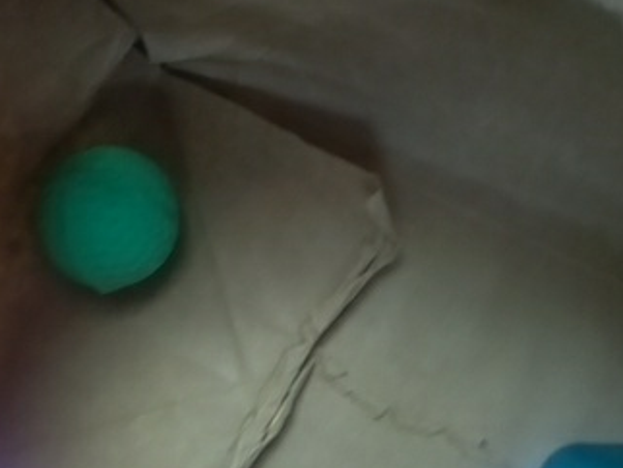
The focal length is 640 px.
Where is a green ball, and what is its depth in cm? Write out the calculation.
Position in the image: (111, 202)
Edges: (83, 154), (135, 283)
Size in the image = sqrt((135 - 83)^2 + (283 - 154)^2) = 139 px
Physical size: about 4.3 cm
Distance = focal length * physical size / size in the image = 640 * 4.3 / 139 = 19.8 cm
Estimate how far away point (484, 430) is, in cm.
19.1
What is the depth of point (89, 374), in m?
0.216
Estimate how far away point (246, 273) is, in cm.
21.3
